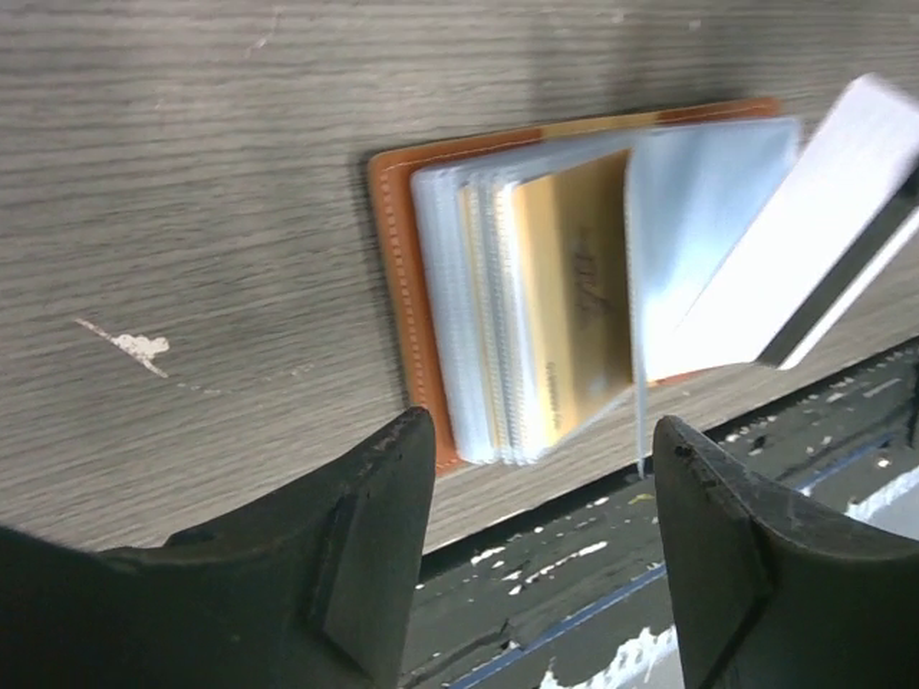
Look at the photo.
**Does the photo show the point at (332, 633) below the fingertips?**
Yes

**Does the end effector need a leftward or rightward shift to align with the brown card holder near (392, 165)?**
Left

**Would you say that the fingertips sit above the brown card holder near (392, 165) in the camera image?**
No

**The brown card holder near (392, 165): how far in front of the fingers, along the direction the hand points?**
About 62 millimeters

